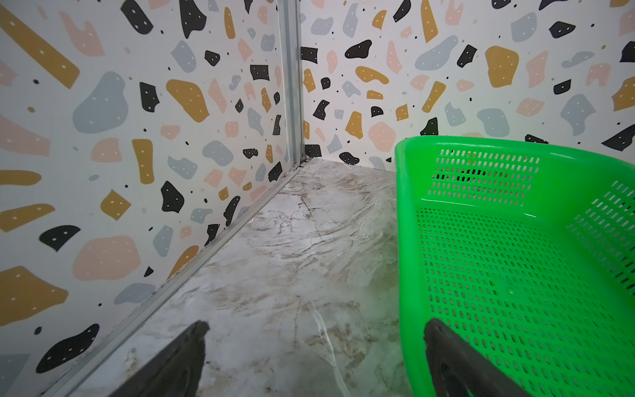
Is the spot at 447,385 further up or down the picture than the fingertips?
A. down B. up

A

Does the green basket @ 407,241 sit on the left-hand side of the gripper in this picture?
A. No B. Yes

A

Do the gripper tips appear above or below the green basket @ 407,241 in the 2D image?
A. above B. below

B

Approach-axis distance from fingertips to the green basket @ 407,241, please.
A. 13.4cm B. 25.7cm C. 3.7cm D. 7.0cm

D

